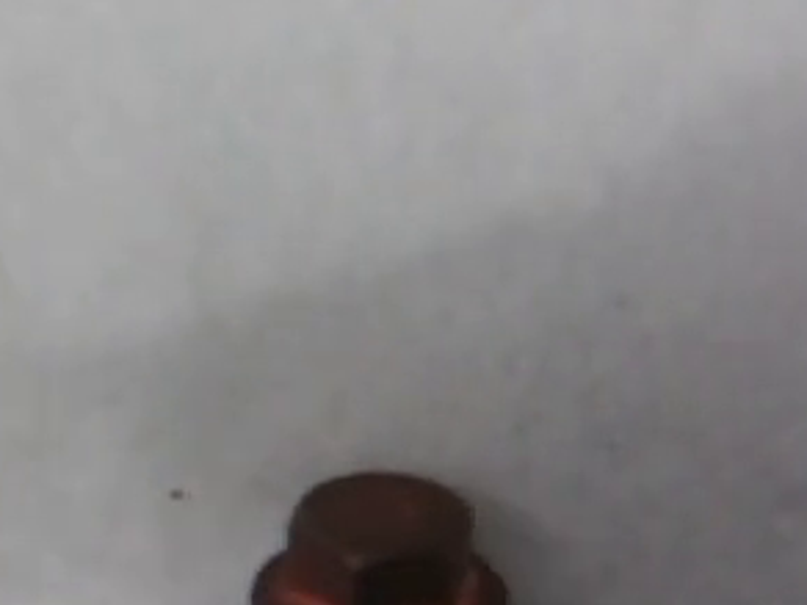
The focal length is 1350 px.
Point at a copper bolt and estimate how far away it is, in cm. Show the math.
Location: (377, 584)
Edges: (261, 571), (493, 571)
Size in the image = 493 - 261 = 232 px
True size ~ 1.9 cm
Distance = focal length * true size / size in the image = 1350 * 1.9 / 232 = 11.1 cm
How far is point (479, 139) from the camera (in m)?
0.11
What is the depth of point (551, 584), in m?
0.12
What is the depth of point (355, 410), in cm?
11.6
